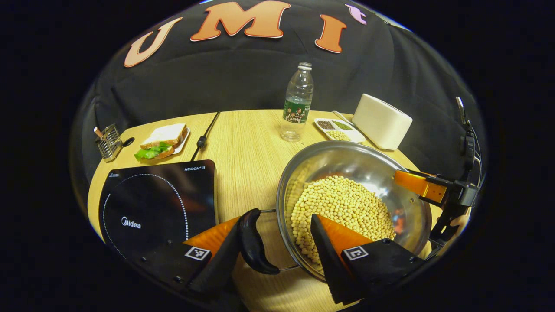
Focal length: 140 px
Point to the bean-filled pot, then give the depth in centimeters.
(353, 208), 19.7 cm
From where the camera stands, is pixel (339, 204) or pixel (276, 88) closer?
pixel (339, 204)
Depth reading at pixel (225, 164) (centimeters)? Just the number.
26.2
